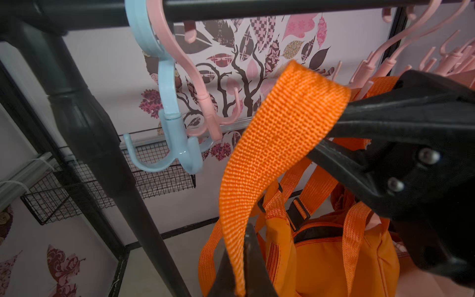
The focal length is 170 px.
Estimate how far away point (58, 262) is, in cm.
44.0
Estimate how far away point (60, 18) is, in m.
0.095
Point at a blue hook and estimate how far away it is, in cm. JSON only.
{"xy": [185, 147], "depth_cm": 15.4}
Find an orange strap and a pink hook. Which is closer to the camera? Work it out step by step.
Orange strap: pixel (299, 112), depth ≈ 6.2 cm
Pink hook: pixel (157, 19), depth ≈ 10.1 cm
Compare the depths: 6.2 < 10.1
Answer: orange strap
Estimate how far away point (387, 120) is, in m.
0.078
